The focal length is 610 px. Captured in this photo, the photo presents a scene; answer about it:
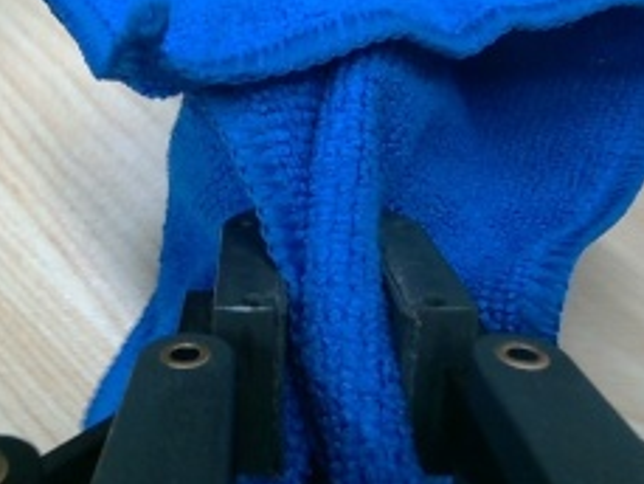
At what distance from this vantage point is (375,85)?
89 mm

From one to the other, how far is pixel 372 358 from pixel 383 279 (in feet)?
0.036

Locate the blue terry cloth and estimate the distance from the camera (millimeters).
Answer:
[372,66], 89 millimeters

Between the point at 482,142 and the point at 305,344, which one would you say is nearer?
the point at 305,344

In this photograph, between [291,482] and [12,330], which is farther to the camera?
[12,330]

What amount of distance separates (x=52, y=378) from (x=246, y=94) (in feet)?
0.312

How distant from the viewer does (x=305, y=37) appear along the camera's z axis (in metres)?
0.085

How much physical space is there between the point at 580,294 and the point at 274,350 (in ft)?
0.347

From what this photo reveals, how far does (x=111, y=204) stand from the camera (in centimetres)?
16.6

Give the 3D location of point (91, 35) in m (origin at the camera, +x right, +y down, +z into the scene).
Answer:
(-0.037, -0.033, 0.093)

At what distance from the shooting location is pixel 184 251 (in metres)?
0.127

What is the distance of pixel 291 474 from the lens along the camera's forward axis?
0.084 m

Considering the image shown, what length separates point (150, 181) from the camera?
0.170 m

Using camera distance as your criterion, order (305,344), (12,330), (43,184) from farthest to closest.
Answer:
1. (43,184)
2. (12,330)
3. (305,344)

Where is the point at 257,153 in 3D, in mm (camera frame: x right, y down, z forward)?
(-9, -13, 86)

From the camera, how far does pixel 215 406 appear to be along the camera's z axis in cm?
6.0

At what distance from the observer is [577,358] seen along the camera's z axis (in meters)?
0.147

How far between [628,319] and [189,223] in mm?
105
